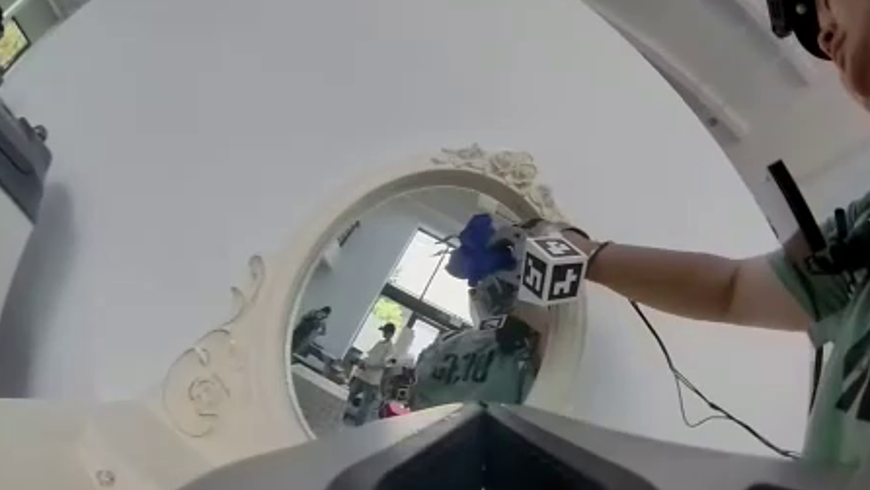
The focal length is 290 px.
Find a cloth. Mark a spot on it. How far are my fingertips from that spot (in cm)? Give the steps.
Where the fingertips would meet: pixel (499, 394), depth ≈ 11.0 cm
Cloth: pixel (465, 366), depth ≈ 49.8 cm
Forward = object depth - fingertip depth = 49.8 - 11.0 = 38.8 cm
Right of the fingertips ≈ -3.3 cm
Down from the fingertips ≈ 13.4 cm
Total distance = √(forward² + right² + down²) = √(38.8² + (-3.3)² + 13.4²) = 41.2 cm
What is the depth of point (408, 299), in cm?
50.9
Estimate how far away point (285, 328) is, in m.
0.409
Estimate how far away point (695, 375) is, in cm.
62.5
